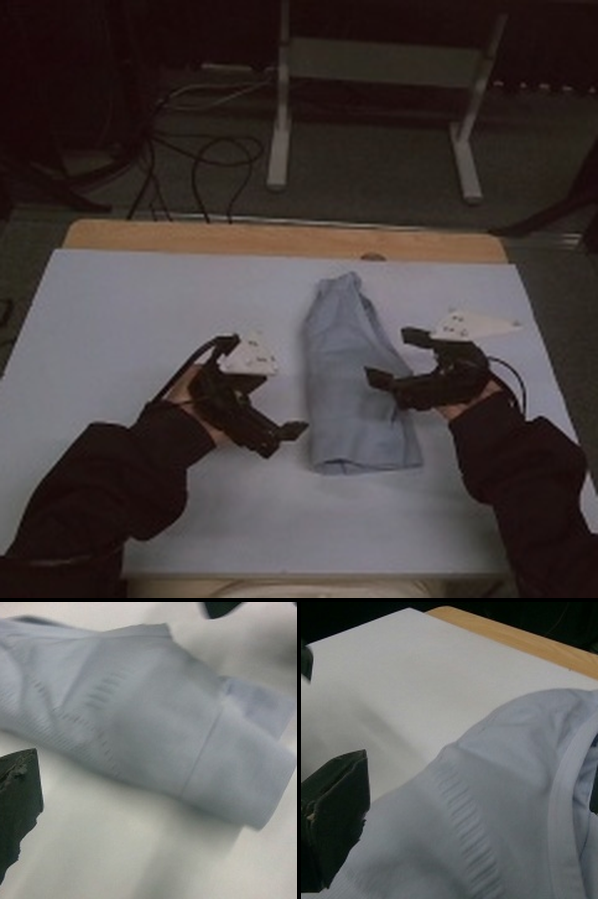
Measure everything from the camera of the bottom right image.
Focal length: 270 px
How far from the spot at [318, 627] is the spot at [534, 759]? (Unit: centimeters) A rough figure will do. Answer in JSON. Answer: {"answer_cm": 76}
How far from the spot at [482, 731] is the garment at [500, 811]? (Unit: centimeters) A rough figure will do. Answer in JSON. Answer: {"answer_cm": 7}
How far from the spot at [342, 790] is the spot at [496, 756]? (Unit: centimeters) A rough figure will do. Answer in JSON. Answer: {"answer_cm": 12}
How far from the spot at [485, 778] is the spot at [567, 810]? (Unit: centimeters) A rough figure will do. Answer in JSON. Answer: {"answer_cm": 5}
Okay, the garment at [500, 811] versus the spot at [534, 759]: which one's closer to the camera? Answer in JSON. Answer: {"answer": "garment at [500, 811]"}
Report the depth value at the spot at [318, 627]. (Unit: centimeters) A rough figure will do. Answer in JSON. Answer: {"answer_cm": 72}
